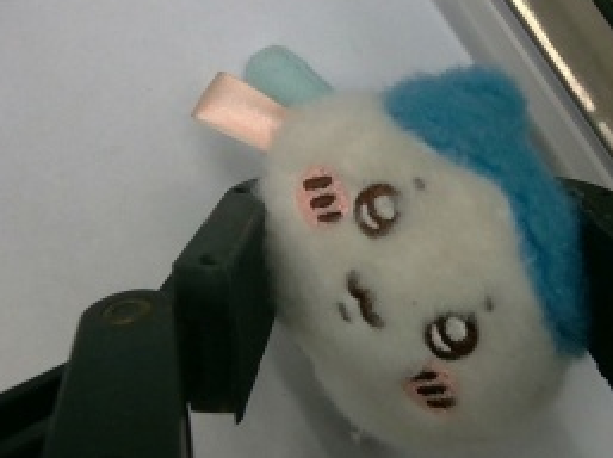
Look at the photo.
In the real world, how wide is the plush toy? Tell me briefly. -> It measures about 4.2 centimetres.
